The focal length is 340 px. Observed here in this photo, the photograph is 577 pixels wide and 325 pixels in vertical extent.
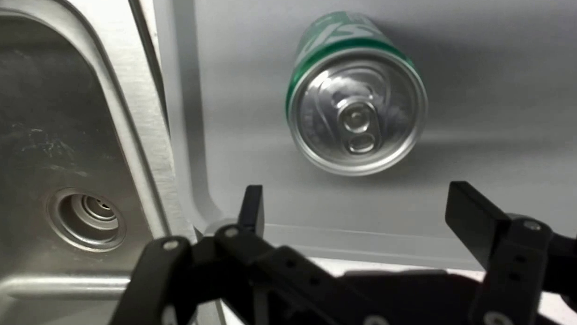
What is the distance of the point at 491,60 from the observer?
22.1 cm

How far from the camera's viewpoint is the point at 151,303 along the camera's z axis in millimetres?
84

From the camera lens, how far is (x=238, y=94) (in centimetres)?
24.4

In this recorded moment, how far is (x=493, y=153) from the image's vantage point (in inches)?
10.05

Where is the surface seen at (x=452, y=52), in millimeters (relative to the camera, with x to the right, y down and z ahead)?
(107, -71, 221)

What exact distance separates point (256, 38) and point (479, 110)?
0.162 m

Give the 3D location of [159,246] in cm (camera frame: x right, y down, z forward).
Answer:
(-4.1, 2.6, 10.9)

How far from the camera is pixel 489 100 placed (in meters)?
0.235

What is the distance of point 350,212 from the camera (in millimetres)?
292

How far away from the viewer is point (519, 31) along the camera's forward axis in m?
0.212

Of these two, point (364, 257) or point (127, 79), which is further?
point (364, 257)

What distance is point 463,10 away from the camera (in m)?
0.208

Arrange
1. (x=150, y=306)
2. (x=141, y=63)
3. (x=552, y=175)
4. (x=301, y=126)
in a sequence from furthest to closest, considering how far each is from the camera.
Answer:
(x=552, y=175) → (x=141, y=63) → (x=301, y=126) → (x=150, y=306)

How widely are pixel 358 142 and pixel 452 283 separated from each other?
0.068 meters

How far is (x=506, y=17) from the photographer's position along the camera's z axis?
0.682ft

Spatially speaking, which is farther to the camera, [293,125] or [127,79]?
[127,79]

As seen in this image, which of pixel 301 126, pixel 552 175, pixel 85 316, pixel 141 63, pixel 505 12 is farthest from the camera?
pixel 85 316

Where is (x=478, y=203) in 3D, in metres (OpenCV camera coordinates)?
(0.075, 0.016, 0.134)

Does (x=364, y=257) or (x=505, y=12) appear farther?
(x=364, y=257)

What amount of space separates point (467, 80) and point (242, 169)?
0.574 ft

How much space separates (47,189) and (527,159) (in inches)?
22.02

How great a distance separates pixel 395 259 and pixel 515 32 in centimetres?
19.2
